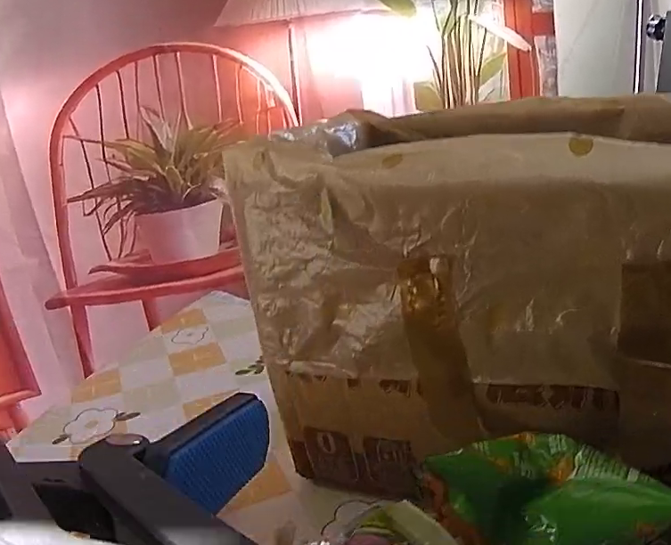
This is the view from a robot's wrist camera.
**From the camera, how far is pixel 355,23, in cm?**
Around 101.4 cm.

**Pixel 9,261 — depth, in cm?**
96.7 cm from the camera.

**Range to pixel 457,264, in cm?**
Pixel 457,264 sits about 32.1 cm away.

